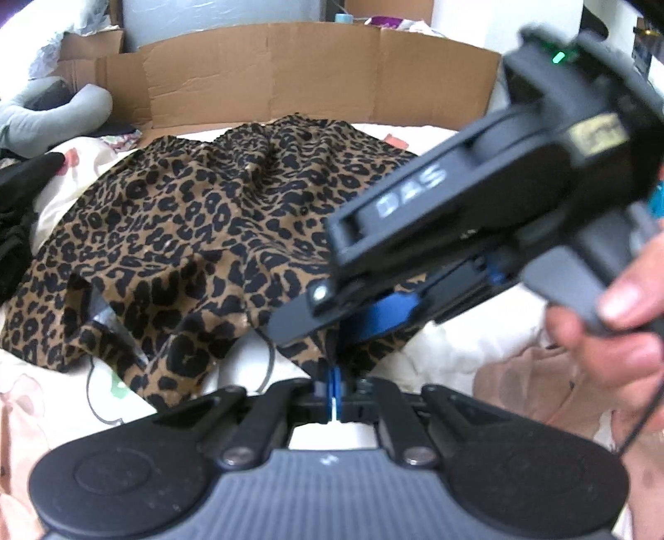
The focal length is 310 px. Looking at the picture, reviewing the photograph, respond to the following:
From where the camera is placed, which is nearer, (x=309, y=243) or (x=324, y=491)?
(x=324, y=491)

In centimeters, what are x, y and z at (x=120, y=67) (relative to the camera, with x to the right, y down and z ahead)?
(-45.0, -46.8, 40.1)

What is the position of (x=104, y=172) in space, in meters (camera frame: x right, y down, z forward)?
(-0.360, -0.182, 0.357)

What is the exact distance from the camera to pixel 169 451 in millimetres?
52

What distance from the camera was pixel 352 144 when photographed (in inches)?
15.75

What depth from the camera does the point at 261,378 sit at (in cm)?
20.5

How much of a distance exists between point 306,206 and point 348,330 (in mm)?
171

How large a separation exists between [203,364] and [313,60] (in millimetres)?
549

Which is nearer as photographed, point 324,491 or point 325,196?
point 324,491

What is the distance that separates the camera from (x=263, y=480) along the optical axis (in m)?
0.050

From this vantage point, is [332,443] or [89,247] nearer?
[332,443]

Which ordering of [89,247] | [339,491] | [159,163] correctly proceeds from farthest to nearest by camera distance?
[159,163] → [89,247] → [339,491]

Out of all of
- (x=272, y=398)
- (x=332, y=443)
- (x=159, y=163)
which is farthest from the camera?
(x=159, y=163)

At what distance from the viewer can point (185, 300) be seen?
20.7 cm

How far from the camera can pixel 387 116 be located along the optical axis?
53.6 centimetres

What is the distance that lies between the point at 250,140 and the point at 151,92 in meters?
0.357

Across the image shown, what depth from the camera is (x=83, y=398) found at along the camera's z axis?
0.175 meters

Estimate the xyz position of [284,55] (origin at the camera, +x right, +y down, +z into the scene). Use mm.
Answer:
(-87, -435, 447)

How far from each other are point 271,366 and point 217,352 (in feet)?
0.135

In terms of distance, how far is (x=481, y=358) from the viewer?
0.217 m

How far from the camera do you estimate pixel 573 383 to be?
183 mm

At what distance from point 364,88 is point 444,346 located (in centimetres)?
50.7

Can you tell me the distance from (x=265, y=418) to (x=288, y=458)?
0.059ft
